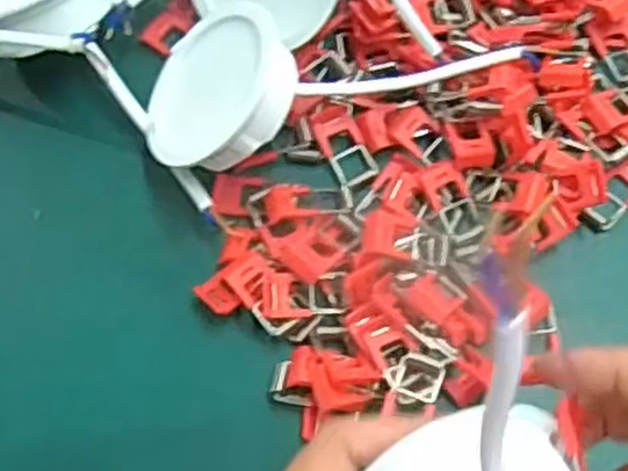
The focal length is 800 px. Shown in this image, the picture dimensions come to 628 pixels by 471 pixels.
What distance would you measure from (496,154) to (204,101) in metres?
0.12

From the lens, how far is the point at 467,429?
8.12 inches

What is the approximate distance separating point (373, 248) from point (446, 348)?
4.9 cm

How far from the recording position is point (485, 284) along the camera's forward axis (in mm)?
317

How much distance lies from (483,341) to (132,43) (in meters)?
0.21

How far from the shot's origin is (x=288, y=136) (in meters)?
0.35

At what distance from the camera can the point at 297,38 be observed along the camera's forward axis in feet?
1.14

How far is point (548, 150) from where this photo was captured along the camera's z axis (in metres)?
0.34

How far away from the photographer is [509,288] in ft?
1.04

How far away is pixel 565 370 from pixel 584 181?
13.1cm

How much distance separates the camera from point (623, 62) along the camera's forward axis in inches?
14.16

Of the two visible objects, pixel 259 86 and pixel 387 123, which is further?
pixel 387 123

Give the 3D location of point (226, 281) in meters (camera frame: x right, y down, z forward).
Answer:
(-0.034, 0.019, 0.322)

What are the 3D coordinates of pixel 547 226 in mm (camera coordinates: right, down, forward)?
(96, -4, 326)

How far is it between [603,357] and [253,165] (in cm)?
18.7

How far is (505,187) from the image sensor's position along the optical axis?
1.095 feet

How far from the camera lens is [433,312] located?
302 mm

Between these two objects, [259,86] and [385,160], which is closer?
[259,86]

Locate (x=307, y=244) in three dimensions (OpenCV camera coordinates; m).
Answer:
(-0.002, 0.004, 0.324)

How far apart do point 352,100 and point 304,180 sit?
43mm
